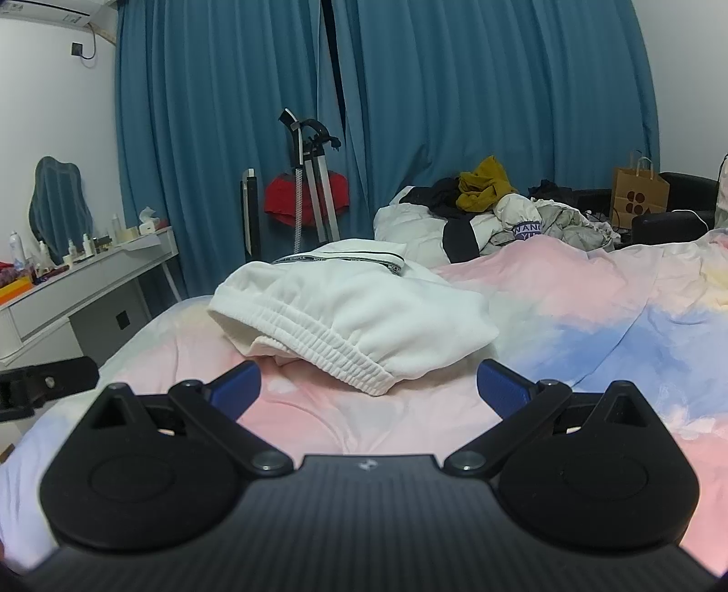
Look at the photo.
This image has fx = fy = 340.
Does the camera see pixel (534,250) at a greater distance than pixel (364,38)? No.
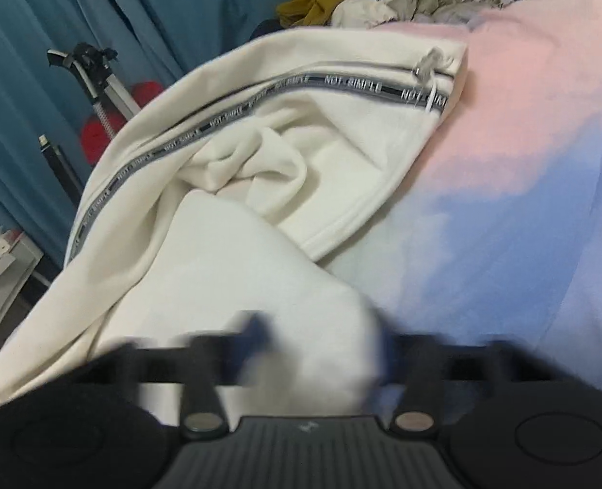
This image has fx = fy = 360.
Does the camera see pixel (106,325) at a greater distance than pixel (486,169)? Yes.
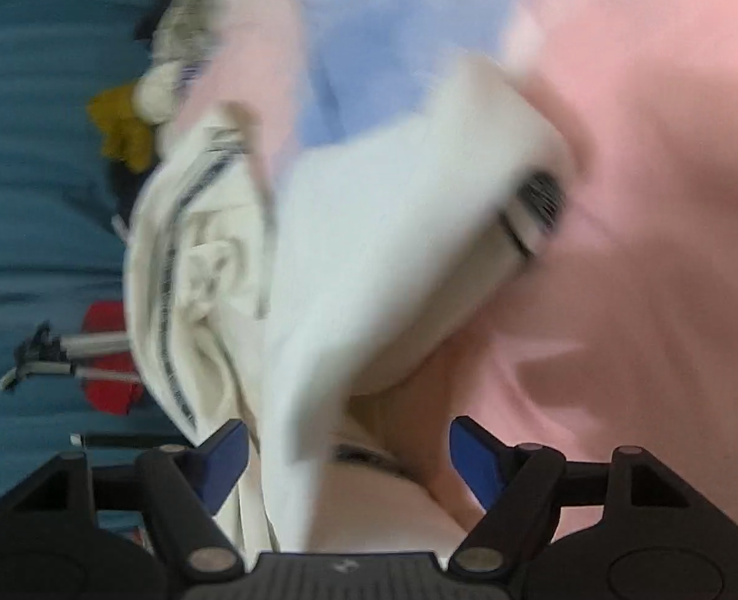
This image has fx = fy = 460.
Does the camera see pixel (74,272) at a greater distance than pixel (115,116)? Yes.
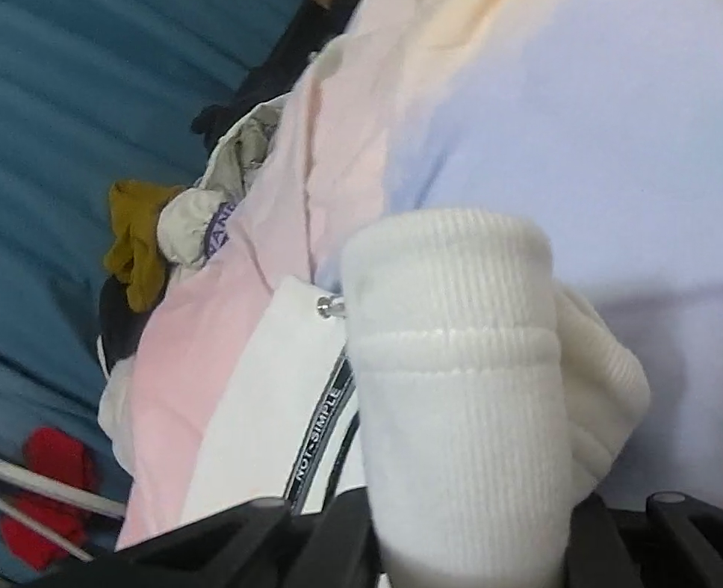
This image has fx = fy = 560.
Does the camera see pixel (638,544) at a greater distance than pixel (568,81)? No.
